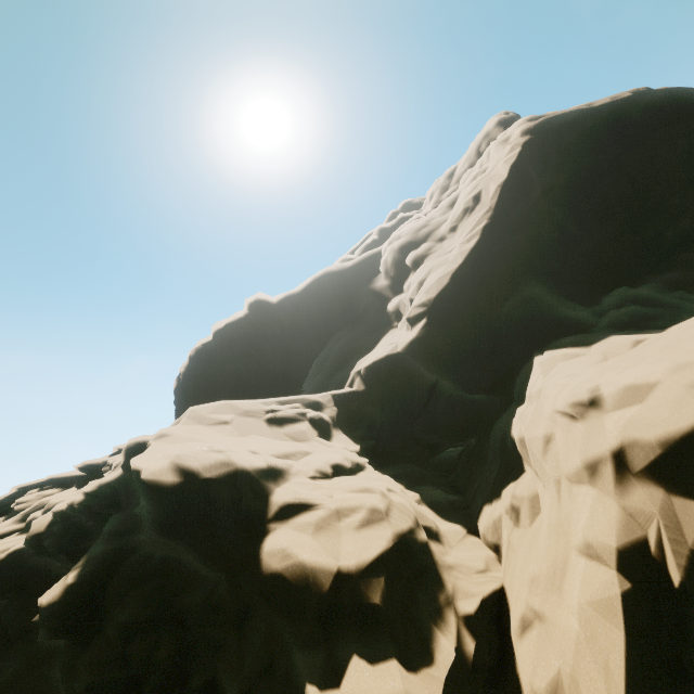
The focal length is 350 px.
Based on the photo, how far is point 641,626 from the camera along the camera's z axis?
15.4 feet

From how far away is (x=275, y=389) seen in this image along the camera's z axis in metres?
31.0

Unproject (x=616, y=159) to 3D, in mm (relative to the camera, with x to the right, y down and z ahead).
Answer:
(13129, -9114, 16906)

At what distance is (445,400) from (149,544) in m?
10.6

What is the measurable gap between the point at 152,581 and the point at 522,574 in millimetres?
7284

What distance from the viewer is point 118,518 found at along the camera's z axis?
8109 mm

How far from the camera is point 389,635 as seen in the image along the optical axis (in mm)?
5414

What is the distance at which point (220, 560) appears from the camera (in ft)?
19.3

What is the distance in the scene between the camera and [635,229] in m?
15.4

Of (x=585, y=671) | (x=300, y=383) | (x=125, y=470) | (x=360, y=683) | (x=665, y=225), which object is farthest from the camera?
(x=300, y=383)

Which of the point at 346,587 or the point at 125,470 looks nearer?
the point at 346,587

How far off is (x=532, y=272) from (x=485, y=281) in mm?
2404

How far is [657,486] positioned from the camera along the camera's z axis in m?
5.50

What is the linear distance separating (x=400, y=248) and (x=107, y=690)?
2408 centimetres

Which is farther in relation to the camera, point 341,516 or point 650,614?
point 341,516

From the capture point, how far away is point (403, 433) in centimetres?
1426

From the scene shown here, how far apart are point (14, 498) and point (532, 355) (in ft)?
81.8

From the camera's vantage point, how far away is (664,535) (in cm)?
506

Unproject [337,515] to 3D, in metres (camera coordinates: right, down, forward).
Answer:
(-0.19, 3.56, 7.33)

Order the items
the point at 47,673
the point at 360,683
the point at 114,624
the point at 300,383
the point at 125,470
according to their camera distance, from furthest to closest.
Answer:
1. the point at 300,383
2. the point at 47,673
3. the point at 125,470
4. the point at 114,624
5. the point at 360,683

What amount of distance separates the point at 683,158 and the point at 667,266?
535 cm

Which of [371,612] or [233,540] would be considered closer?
[371,612]

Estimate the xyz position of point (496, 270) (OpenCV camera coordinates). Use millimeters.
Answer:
(6868, -3522, 15984)
